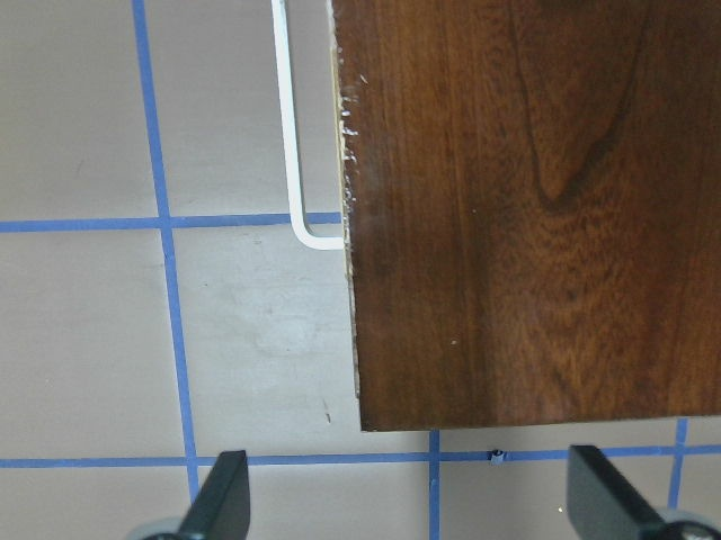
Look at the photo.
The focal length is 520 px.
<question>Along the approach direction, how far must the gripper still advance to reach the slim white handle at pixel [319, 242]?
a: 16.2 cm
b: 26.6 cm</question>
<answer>a</answer>
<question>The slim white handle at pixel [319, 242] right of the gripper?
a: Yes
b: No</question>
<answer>b</answer>
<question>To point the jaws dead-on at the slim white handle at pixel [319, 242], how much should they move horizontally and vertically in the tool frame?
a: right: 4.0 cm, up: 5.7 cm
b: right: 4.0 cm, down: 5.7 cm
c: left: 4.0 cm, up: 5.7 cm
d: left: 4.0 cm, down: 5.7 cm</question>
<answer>c</answer>
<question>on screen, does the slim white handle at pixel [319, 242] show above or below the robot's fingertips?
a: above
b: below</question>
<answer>a</answer>
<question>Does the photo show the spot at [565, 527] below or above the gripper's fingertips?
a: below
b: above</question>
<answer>a</answer>
